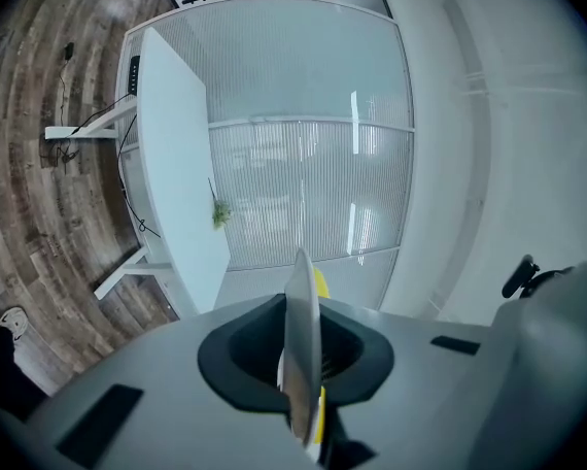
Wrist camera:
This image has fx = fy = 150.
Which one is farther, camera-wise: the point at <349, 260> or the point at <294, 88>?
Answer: The point at <349, 260>, I'd say.
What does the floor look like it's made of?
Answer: It looks like wood, or something made to resemble wooden planks.
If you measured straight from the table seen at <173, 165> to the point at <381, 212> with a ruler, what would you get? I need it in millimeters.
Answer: 1430 millimeters or so.
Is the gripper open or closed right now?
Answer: It's hard to be sure, but the black jaws seem to be closed around something thin and pale.
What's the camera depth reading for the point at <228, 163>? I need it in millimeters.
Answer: Approximately 878 millimeters.
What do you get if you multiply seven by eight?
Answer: Seven times eight is fifty-six.
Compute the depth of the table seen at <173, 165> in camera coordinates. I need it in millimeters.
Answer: 449 millimeters, roughly.
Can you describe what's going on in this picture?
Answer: This is a sideways view of an indoor room, with black gripper parts and a thin pale object in front, above a smooth grey surface. Beyond them are a white desk, a small green plant and a ribbed, translucent partition. Some dark cables hang near the desk.
